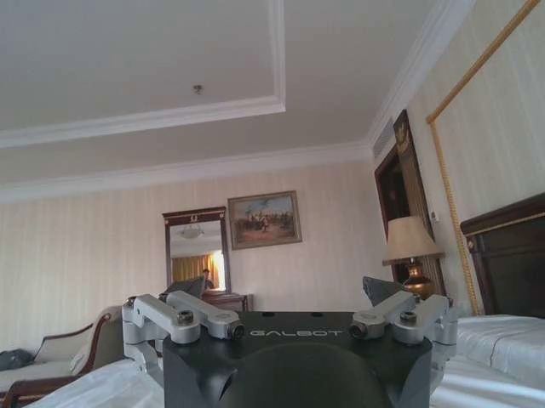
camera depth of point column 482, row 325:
1.38 m
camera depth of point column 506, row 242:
1.60 m
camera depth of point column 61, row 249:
3.79 m
